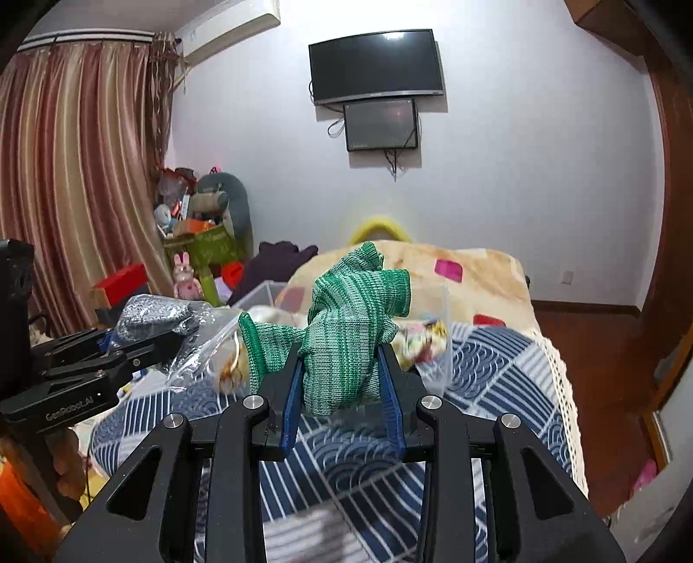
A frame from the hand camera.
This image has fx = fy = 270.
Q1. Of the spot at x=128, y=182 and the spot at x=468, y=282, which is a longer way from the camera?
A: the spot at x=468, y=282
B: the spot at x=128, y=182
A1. B

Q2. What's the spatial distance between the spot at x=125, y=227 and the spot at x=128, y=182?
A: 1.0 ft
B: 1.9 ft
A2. A

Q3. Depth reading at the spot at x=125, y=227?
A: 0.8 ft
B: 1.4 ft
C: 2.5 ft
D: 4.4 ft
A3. D

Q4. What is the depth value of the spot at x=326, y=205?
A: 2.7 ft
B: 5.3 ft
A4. B

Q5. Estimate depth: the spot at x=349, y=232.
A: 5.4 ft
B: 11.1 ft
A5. A

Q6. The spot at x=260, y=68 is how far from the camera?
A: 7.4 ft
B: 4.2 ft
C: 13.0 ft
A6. B

